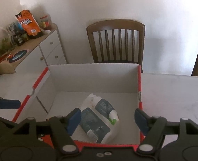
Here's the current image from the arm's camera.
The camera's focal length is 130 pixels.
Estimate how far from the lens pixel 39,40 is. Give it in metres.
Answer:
~0.864 m
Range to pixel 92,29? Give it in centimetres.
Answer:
~96.1 cm
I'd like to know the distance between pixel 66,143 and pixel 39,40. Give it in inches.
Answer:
~38.0 in
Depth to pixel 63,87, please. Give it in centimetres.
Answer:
~42.8 cm
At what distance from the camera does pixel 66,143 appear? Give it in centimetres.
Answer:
~6.1 cm
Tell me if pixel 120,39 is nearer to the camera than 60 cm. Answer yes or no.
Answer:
no
